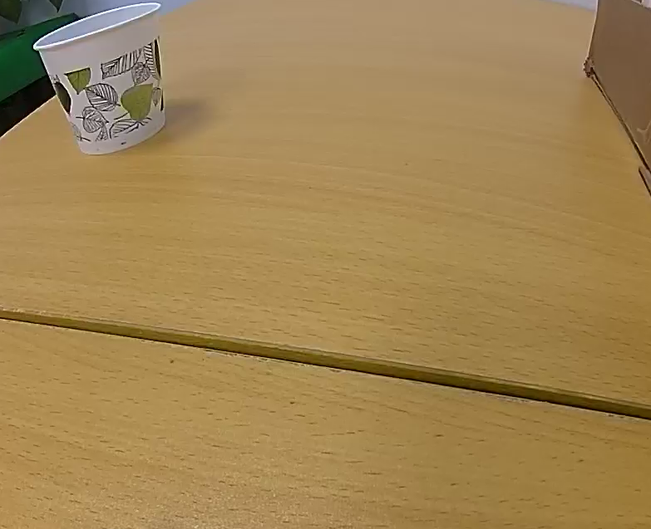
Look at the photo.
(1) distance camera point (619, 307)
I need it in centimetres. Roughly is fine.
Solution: That's 16 cm.
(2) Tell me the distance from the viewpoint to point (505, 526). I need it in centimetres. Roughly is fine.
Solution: Roughly 11 cm.
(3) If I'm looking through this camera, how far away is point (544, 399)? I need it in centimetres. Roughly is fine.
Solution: Around 14 cm.
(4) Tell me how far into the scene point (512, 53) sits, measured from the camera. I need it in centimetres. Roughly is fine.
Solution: 39 cm or so.
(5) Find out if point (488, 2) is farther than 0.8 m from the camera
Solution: No
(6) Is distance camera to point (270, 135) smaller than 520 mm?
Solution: Yes
